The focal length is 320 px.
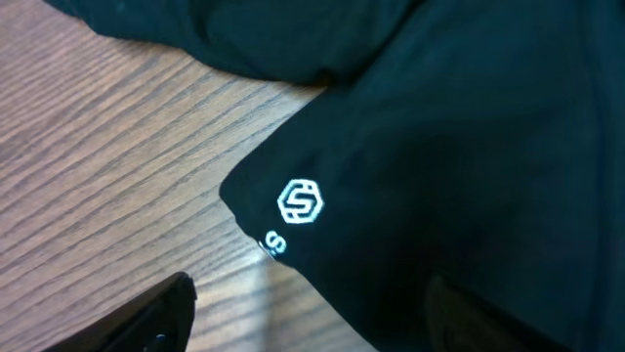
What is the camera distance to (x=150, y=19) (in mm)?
158

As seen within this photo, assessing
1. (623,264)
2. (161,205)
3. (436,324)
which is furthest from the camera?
(161,205)

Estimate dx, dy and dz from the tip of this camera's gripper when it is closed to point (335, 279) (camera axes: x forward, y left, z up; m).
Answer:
(0.034, -0.011, -0.008)

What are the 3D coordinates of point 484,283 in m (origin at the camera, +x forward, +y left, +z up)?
(0.128, -0.071, -0.044)

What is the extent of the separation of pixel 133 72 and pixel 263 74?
80 millimetres

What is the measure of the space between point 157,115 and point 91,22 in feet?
0.21

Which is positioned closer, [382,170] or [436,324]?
[436,324]

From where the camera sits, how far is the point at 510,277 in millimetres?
127

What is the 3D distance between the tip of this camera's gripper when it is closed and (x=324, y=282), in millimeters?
36

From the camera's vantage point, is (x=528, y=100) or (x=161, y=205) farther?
(x=161, y=205)

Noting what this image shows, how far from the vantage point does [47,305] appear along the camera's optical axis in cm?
16.7

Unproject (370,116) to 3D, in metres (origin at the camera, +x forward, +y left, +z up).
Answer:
(0.133, -0.026, 0.024)

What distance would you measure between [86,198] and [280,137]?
11.6 centimetres

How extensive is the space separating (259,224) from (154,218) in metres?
0.07

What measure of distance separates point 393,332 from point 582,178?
0.325ft

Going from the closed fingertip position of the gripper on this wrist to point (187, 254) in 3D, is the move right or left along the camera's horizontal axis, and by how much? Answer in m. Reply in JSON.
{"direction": "left", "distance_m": 0.060}

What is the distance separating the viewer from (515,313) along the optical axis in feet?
0.41

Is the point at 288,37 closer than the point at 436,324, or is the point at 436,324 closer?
the point at 436,324

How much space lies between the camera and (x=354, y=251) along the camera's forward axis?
0.417ft

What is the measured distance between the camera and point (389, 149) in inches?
5.11

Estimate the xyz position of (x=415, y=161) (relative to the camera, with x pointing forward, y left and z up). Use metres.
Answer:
(0.130, -0.044, 0.005)

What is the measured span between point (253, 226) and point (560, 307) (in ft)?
0.41

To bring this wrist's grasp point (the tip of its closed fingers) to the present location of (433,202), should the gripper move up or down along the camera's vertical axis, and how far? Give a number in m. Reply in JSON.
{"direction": "up", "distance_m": 0.023}

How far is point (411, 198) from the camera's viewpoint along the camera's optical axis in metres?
0.13

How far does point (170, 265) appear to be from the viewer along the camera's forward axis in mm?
157

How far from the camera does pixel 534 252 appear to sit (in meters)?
0.13

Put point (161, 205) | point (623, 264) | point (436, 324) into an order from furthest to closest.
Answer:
point (161, 205), point (623, 264), point (436, 324)
